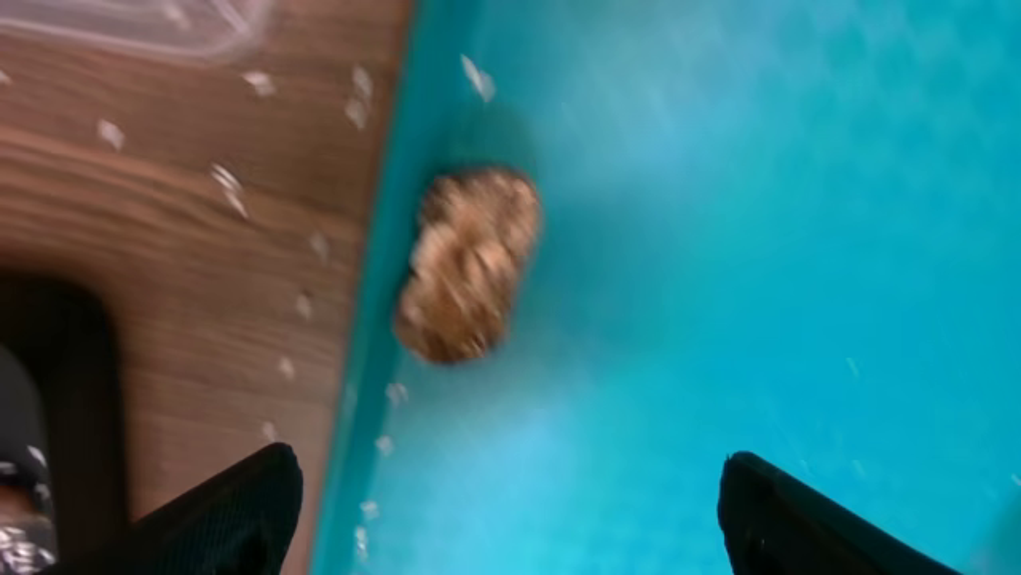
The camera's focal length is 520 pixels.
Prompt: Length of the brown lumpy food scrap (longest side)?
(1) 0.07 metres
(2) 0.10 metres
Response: 1

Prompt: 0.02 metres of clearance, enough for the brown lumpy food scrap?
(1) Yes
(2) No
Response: 2

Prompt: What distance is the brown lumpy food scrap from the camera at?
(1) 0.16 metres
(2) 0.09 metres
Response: 1

